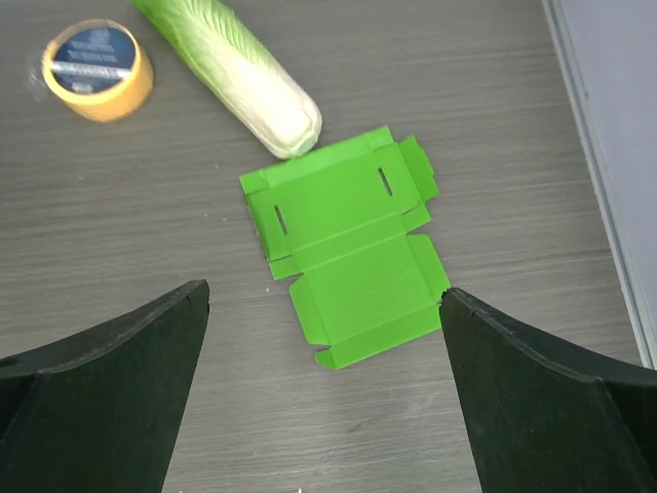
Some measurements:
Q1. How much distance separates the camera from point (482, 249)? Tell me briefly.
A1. Roughly 17.0 inches from the viewpoint.

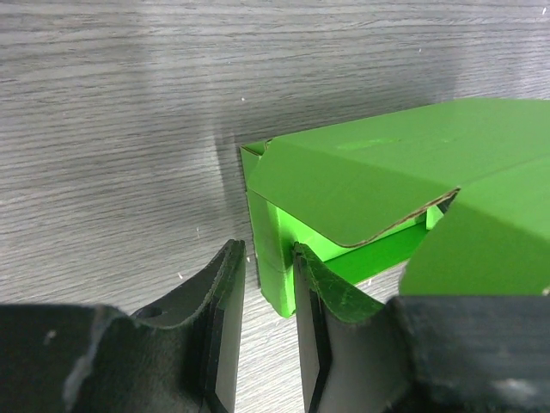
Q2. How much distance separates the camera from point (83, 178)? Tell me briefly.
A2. Roughly 5.0 inches from the viewpoint.

